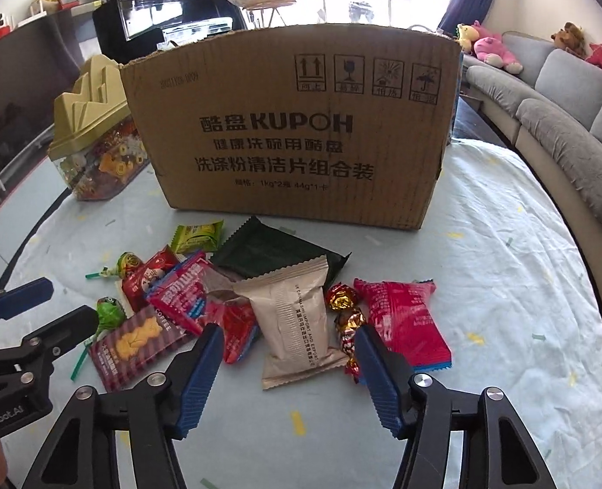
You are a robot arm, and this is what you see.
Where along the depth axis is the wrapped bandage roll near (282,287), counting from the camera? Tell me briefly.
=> I can't tell, because I don't see any wrapped bandage roll.
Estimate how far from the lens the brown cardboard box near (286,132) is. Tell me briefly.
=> Approximately 16.1 centimeters.
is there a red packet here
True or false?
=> True
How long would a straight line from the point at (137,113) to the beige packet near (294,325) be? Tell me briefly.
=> ~19.4 centimeters
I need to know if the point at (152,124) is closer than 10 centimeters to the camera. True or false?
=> False
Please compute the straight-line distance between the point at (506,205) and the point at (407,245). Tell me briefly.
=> Around 15.3 centimeters, point to point.
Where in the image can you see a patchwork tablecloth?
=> I don't see any patchwork tablecloth in this image.
